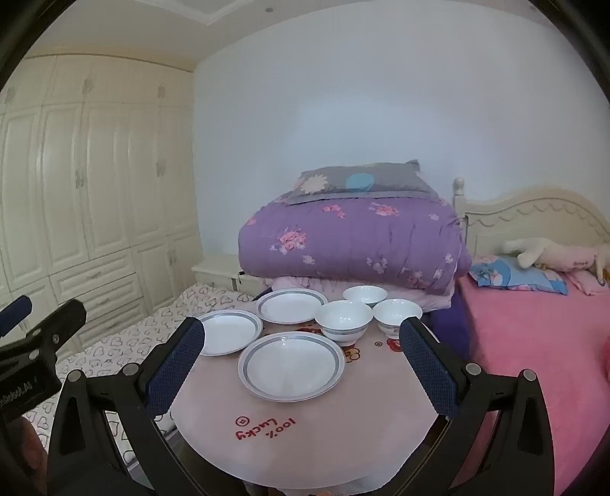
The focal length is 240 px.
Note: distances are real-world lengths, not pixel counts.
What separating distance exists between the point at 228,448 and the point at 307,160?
1.611 metres

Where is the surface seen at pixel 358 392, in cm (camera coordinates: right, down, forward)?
(10.2, 24.7, 35.2)

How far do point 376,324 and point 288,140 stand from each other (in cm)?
144.6

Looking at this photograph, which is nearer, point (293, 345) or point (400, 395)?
point (400, 395)

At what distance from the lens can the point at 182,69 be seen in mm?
1660

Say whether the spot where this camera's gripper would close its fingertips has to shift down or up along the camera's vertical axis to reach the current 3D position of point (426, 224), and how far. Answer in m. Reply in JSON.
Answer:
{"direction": "up", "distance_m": 0.138}

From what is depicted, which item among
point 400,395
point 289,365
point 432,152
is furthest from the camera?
point 432,152

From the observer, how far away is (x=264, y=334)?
0.558m

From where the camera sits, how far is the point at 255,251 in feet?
3.391

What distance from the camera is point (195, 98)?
1.855 meters

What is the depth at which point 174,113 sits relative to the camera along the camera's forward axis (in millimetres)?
1753

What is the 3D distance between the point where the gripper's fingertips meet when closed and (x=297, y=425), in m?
0.284

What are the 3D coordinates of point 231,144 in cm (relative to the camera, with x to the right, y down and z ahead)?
(-58.3, -90.9, 180.2)

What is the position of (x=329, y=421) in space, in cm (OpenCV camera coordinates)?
(4.6, 26.5, 29.7)

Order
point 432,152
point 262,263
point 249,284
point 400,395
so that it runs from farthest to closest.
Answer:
point 249,284 > point 432,152 > point 262,263 > point 400,395

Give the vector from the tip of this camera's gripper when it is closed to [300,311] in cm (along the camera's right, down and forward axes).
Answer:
(0.0, 13.2, 52.8)

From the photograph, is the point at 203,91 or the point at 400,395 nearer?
the point at 400,395

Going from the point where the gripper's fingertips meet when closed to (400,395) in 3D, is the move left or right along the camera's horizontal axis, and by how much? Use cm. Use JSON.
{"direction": "right", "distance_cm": 17.2}

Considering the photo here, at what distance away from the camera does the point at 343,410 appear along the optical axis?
1.039 ft

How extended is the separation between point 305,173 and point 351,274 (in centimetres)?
65.2

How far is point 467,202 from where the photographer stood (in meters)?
1.137

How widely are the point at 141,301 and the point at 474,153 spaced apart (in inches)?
106.77

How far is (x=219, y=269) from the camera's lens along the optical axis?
1.812 m

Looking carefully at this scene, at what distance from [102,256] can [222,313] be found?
1.511 meters

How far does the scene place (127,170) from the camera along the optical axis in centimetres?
147.1

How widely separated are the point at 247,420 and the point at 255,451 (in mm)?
63

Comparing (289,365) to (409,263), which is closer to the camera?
(289,365)
